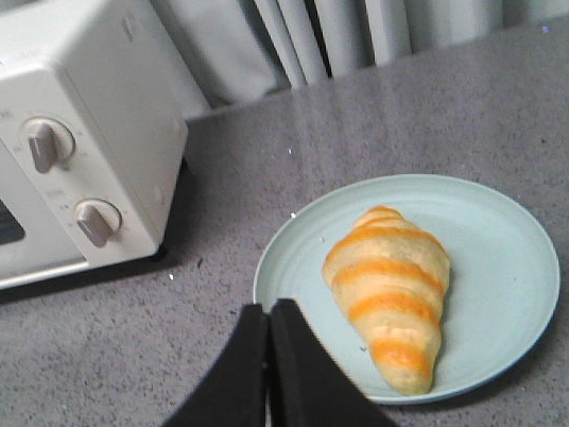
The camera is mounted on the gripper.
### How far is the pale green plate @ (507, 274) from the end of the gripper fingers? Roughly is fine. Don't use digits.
twenty-eight centimetres

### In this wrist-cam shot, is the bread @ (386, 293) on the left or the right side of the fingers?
right

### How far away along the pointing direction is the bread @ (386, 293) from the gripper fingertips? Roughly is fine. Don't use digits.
eighteen centimetres

